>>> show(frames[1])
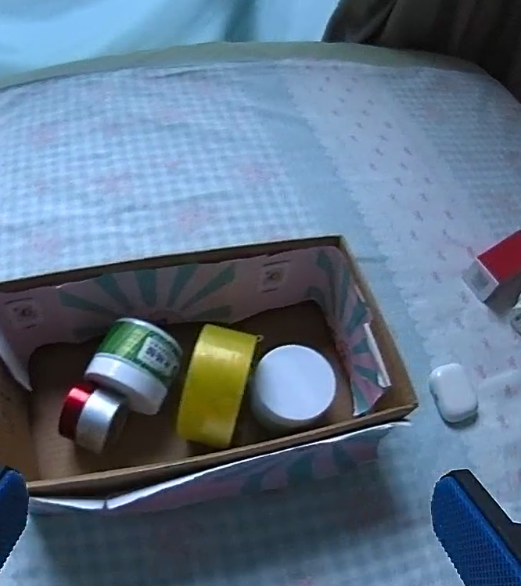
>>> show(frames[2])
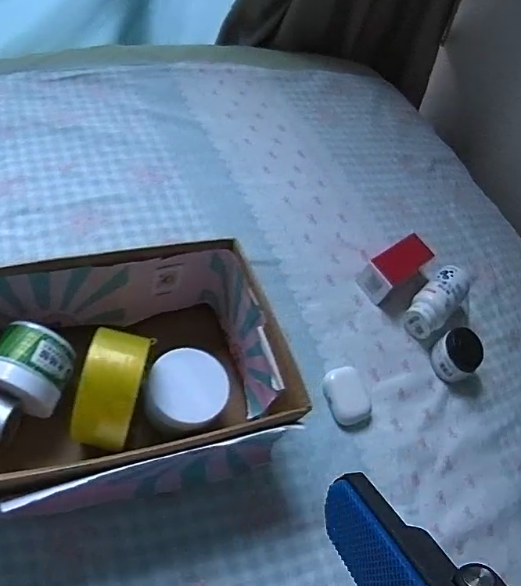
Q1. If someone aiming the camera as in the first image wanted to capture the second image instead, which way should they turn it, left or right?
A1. Right.

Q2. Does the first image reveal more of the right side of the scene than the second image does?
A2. No.

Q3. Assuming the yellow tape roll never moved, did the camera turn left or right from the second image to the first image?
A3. Left.

